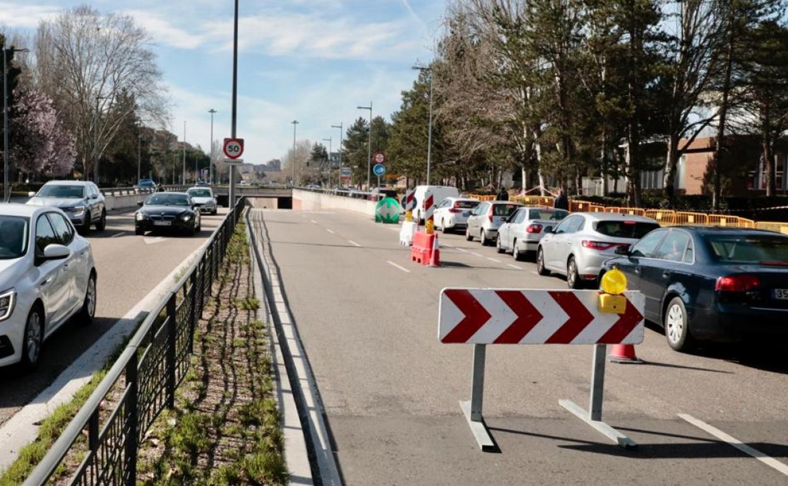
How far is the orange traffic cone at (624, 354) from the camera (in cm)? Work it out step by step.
Edge pixels: (609, 359), (642, 359)
Real size ≈ 36.0 cm
Apparent size = 642 - 609 = 33 px
Focal length ≈ 810 px
Distance from the camera = focal length × real size / apparent size = 810 × 36.0 / 33 = 883.6 cm
